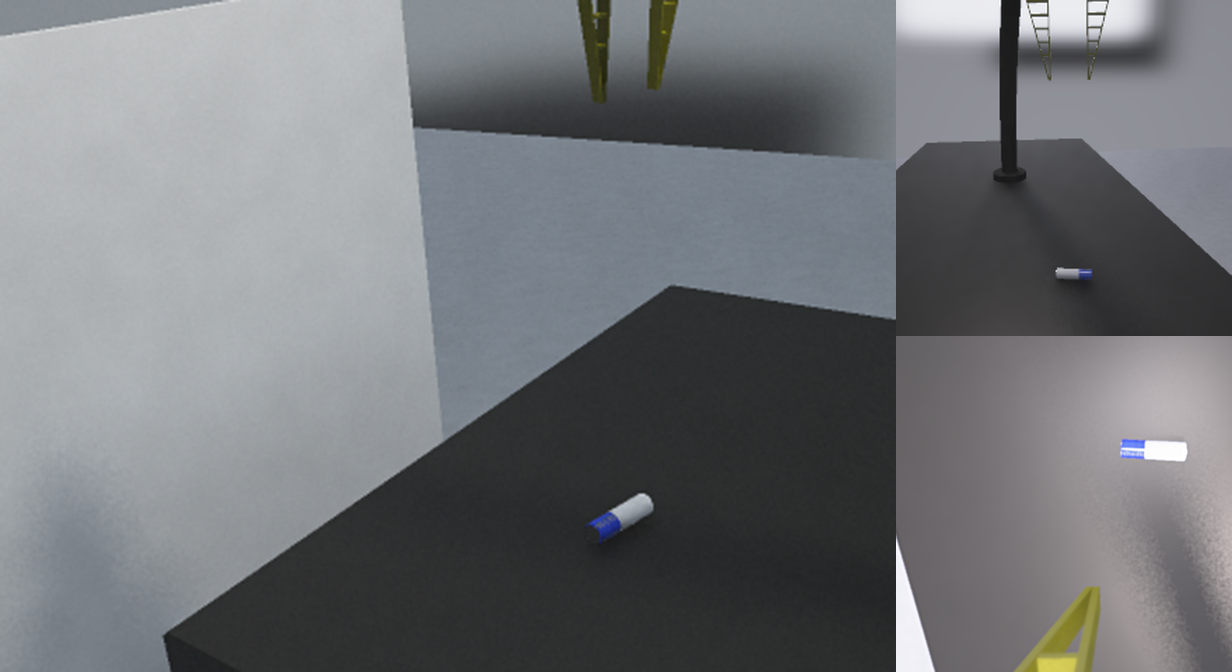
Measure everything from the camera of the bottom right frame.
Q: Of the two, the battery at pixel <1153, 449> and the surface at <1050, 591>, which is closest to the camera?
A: the battery at pixel <1153, 449>
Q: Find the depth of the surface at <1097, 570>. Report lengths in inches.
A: 16.1 in
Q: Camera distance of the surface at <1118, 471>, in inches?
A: 15.2 in
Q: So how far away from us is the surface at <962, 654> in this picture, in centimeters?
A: 44.9 cm
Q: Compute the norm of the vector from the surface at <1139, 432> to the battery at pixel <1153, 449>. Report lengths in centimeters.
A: 2.2 cm
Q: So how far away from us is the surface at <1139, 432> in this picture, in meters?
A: 0.377 m
